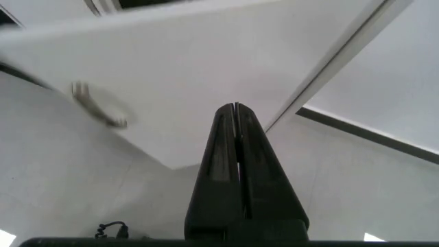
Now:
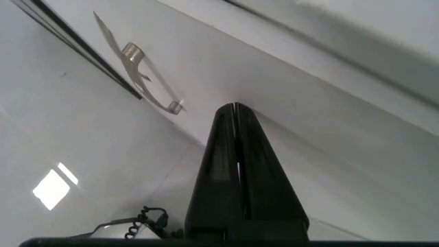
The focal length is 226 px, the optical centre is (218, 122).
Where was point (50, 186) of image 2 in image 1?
out of view
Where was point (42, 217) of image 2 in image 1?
out of view
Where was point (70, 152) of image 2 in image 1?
[12, 177]
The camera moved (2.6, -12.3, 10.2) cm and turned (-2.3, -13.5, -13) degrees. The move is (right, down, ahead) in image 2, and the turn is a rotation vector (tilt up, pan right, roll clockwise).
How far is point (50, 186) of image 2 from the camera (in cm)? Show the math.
Same point in image 1: out of view, so can't triangulate
Estimated depth ≈ 100.0 cm
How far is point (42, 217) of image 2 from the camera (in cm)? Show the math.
Same point in image 1: out of view, so can't triangulate
Estimated depth ≈ 97.0 cm
